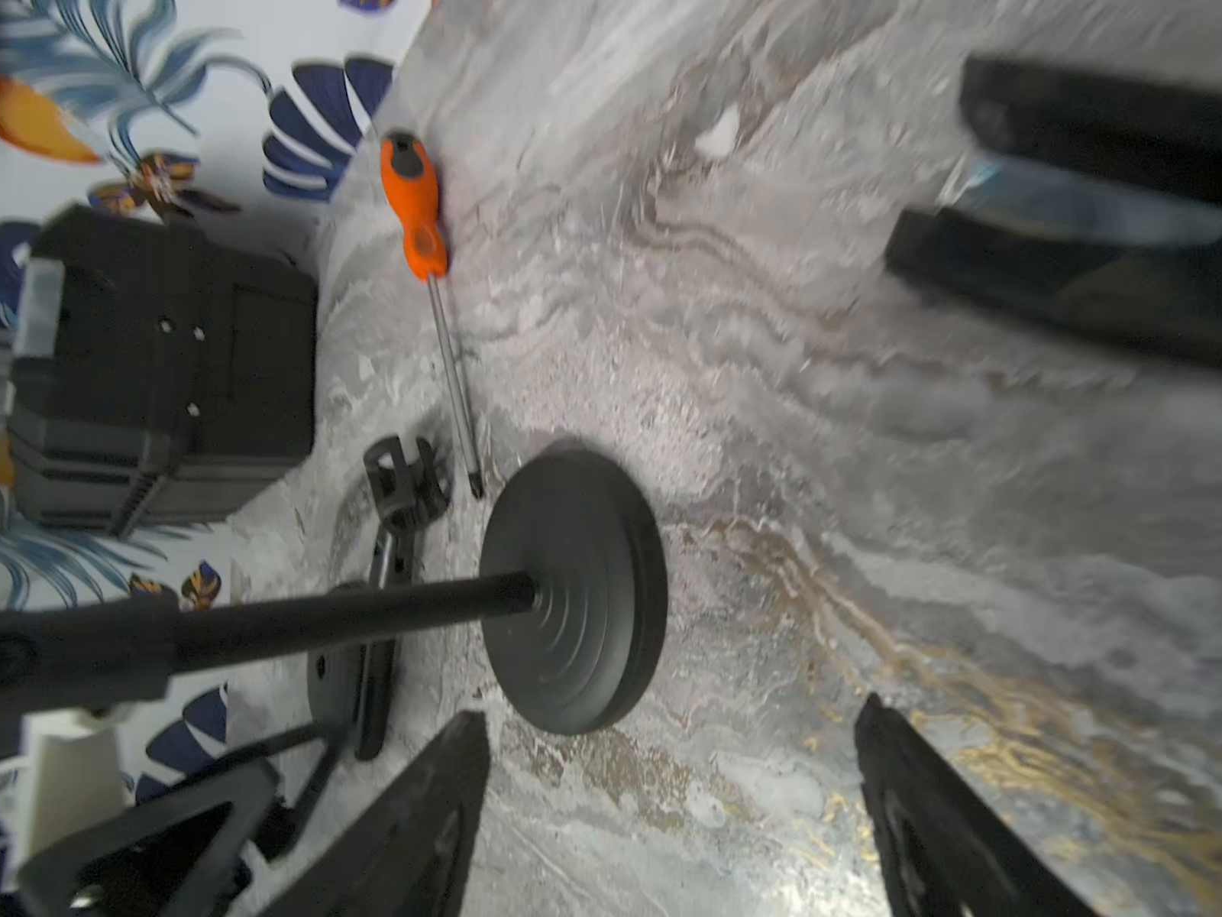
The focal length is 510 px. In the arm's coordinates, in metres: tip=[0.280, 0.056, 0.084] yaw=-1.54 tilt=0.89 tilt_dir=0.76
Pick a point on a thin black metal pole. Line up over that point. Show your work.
Thin black metal pole: pixel (231, 635)
Where the gripper would land: (844, 665)
Gap right in the picture ≈ -0.126 m
Gap up in the picture ≈ 0.009 m
Picture right, in the arm's axes = (cos(yaw), sin(yaw)) = (cos(-1.54), sin(-1.54)) = (0.031, -1.000)
Picture up, in the arm's axes = (-sin(yaw), cos(yaw)) = (1.000, 0.031)
Move = gap right · picture right + gap up · picture up = -0.126 · (0.031, -1.000) + 0.009 · (1.000, 0.031) = (0.005, 0.126) m
Goal = tip + move = (0.280, 0.056) + (0.005, 0.126) = (0.285, 0.182) m
Distance to move = √(0.005² + 0.126²) = 0.126 m
Lined up before moving (within 0.02 m)? 0.126 ≥ 0.02, so no
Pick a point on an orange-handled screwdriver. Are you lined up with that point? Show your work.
Orange-handled screwdriver: pixel (408, 176)
Where the gripper would land: (844, 665)
Gap right in the picture ≈ -0.275 m
Gap up in the picture ≈ 0.254 m
Picture right, in the arm's axes = (cos(yaw), sin(yaw)) = (cos(-1.54), sin(-1.54)) = (0.031, -1.000)
Picture up, in the arm's axes = (-sin(yaw), cos(yaw)) = (1.000, 0.031)
Move = gap right · picture right + gap up · picture up = -0.275 · (0.031, -1.000) + 0.254 · (1.000, 0.031) = (0.245, 0.283) m
Goal = tip + move = (0.280, 0.056) + (0.245, 0.283) = (0.525, 0.339) m
Distance to move = √(0.245² + 0.283²) = 0.374 m
Lined up (within 0.02 m)? 0.374 ≥ 0.02, so no
